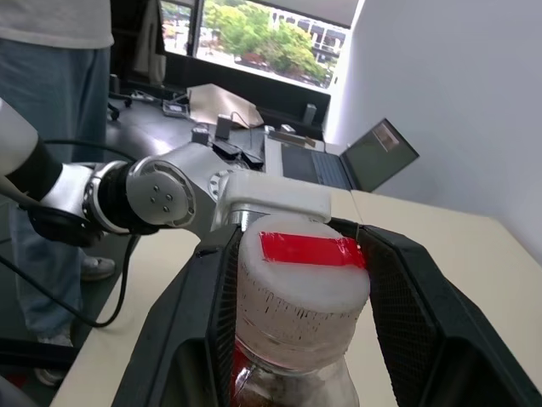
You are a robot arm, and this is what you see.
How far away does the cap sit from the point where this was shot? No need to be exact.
8 centimeters.
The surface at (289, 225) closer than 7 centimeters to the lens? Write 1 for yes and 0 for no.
0
